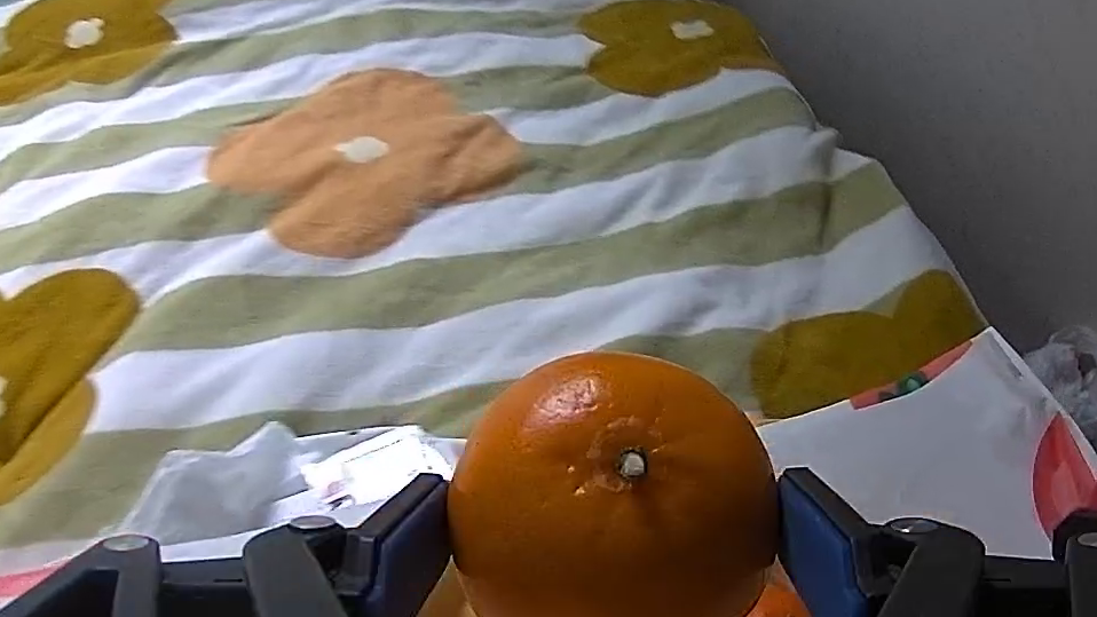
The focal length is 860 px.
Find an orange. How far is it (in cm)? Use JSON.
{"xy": [614, 496], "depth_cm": 12.6}
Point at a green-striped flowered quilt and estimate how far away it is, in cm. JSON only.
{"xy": [41, 243], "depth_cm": 63.3}
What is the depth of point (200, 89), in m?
0.82
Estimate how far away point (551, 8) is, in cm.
101.3
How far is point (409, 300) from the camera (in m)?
0.65
